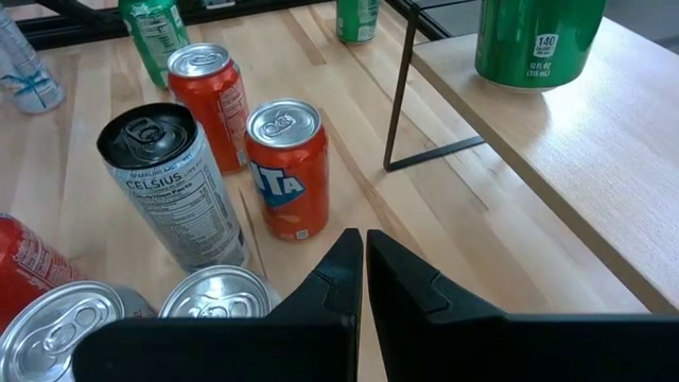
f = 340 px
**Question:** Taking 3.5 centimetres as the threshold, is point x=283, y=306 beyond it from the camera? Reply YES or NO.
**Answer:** YES

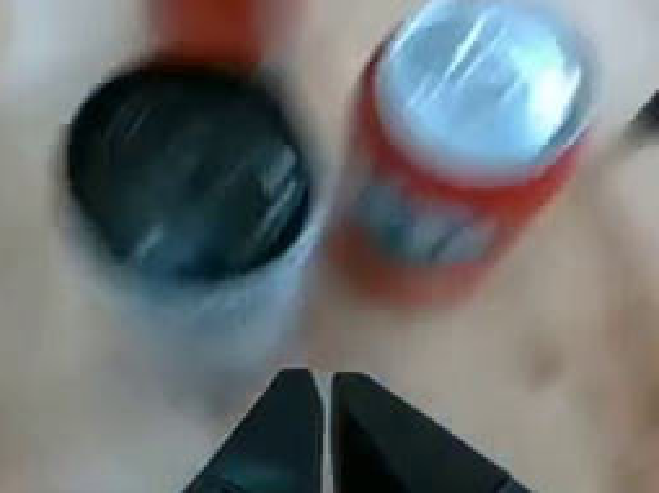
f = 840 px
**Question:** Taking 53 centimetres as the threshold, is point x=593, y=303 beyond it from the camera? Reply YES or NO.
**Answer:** NO

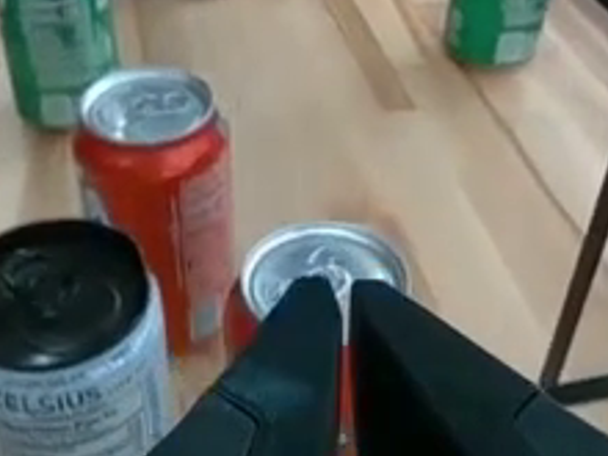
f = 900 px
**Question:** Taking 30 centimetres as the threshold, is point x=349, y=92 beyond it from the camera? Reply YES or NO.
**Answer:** YES

